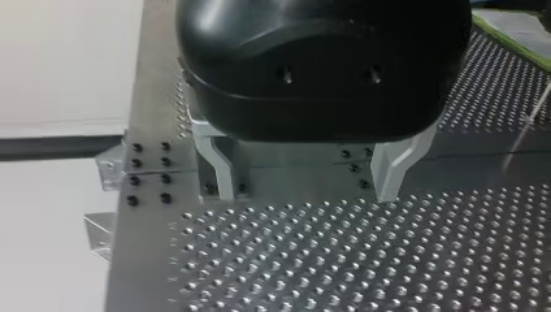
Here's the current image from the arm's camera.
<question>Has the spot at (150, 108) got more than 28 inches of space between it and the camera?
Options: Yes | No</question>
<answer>No</answer>
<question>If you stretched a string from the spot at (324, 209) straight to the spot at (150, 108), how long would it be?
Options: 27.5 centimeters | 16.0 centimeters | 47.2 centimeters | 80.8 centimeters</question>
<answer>27.5 centimeters</answer>
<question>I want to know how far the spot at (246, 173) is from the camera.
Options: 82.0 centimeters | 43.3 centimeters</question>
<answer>43.3 centimeters</answer>
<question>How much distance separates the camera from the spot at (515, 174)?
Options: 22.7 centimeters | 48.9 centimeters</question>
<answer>48.9 centimeters</answer>
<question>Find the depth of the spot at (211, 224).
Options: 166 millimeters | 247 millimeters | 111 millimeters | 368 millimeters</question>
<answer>368 millimeters</answer>
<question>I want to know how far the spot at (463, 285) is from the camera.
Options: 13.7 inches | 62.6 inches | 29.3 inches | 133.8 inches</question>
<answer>13.7 inches</answer>
